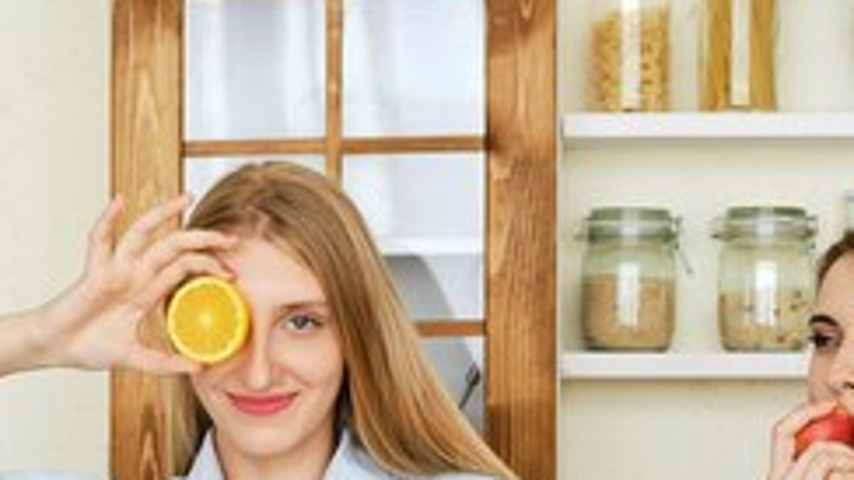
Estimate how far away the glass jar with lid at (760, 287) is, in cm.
343.4
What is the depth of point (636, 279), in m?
3.43
